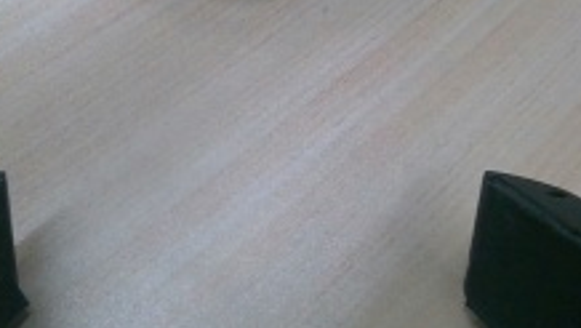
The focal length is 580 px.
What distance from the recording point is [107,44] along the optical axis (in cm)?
12.4

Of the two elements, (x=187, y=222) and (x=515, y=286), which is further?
(x=187, y=222)

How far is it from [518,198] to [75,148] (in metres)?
0.078

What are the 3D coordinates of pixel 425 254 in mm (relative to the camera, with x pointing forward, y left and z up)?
(112, -24, -17)

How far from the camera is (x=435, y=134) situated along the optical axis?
0.412 feet

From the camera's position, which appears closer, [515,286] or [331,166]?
[515,286]

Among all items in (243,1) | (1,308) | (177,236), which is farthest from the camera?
(243,1)

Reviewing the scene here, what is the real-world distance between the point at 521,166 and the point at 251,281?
0.197ft

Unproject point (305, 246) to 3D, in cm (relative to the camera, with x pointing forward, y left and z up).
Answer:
(10.8, -0.2, -1.5)

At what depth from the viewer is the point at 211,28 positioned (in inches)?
5.16

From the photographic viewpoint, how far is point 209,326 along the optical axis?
98 mm

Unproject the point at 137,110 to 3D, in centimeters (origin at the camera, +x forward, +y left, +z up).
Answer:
(11.7, 3.2, 1.1)

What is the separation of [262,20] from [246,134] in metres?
0.032

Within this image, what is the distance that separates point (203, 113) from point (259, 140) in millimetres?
13

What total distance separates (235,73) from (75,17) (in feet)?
0.131

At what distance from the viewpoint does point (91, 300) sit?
0.096 metres

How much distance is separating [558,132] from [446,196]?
3.0 cm

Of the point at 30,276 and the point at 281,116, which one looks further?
the point at 281,116

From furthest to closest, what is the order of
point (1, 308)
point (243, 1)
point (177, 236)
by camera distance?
point (243, 1) → point (177, 236) → point (1, 308)

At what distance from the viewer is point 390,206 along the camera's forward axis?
4.55 inches

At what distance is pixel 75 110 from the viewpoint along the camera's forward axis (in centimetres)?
11.5

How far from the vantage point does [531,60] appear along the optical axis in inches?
5.51

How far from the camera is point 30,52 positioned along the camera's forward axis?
120mm
